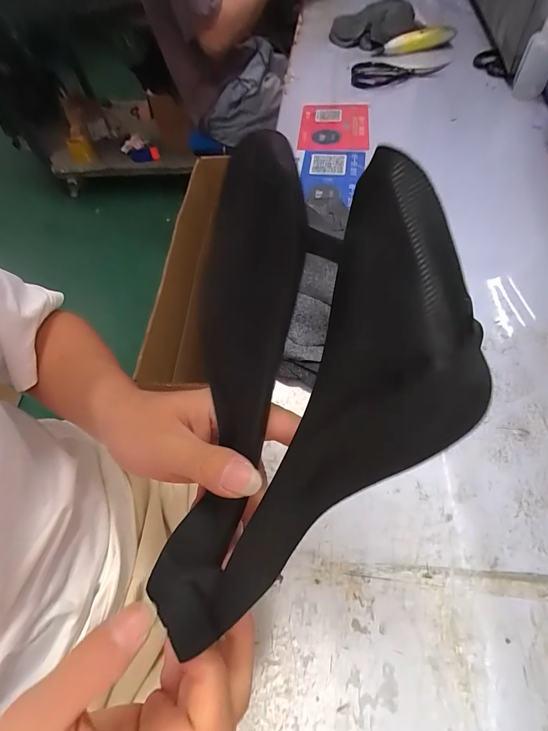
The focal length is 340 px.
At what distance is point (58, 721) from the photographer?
14.4 centimetres

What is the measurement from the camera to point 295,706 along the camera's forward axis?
21.4 centimetres

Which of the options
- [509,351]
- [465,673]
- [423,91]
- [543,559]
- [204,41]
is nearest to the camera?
[465,673]

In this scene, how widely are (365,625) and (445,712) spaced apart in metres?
0.065

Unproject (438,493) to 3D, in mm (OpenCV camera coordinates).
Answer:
(141, 110, 276)

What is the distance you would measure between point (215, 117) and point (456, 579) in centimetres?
149.5

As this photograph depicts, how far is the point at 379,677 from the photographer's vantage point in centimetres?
21.7

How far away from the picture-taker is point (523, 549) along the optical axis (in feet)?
0.813

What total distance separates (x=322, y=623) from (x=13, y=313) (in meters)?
0.357

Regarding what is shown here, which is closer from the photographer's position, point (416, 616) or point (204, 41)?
point (416, 616)

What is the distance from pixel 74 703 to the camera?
14.8cm

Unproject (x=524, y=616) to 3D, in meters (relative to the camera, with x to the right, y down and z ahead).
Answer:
(0.179, 0.181, 0.225)

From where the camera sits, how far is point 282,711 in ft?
0.699

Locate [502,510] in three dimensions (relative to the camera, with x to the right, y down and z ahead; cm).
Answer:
(18.8, 12.0, 26.3)

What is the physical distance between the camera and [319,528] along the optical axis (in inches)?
10.72

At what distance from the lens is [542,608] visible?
0.226m

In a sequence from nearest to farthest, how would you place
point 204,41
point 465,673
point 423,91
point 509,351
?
point 465,673
point 509,351
point 423,91
point 204,41

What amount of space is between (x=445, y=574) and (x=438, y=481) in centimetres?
7.0

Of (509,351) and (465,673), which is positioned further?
(509,351)

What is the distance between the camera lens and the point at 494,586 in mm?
237

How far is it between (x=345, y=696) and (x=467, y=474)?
7.33 inches

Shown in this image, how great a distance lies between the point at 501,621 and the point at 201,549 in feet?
0.717
